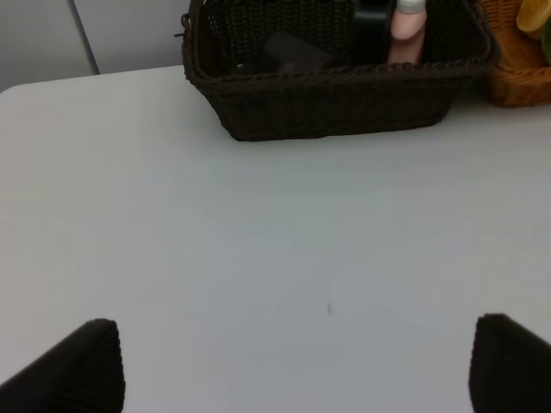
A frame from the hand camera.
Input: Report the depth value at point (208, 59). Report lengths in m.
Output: Roughly 0.569 metres from the viewpoint.
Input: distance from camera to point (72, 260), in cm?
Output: Close to 47.4 centimetres.
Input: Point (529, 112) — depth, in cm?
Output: That's 60.0 centimetres.
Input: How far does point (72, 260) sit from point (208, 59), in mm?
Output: 254 millimetres
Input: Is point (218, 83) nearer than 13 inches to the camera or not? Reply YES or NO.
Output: NO
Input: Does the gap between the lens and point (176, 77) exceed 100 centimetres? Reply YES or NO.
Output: NO
